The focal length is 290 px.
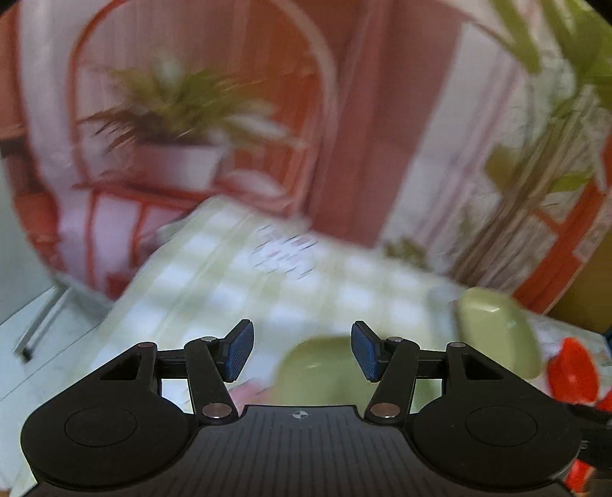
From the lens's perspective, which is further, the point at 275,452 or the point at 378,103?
the point at 378,103

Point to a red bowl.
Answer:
(574, 371)

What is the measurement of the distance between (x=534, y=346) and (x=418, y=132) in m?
0.321

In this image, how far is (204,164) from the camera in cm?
38.2

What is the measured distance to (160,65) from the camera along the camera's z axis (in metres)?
0.258

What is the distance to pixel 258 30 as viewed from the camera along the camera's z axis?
23.0cm

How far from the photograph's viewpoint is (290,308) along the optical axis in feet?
0.969

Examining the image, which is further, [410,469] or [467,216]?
[467,216]

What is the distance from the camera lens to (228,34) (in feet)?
0.763

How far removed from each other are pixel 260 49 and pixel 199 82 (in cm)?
8.6

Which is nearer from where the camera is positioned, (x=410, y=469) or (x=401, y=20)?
(x=410, y=469)

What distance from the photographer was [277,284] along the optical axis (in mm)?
316

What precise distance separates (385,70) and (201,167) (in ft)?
0.919

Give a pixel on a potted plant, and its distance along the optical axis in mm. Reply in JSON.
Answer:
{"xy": [172, 115], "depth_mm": 316}

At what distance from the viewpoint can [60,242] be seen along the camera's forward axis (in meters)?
0.470

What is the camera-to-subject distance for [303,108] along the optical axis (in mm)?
301

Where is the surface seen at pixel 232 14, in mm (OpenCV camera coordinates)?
(-74, -254, 214)

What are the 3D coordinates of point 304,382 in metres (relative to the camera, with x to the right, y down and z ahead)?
(0.001, 0.100, 0.211)

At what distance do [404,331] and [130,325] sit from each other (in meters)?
0.289
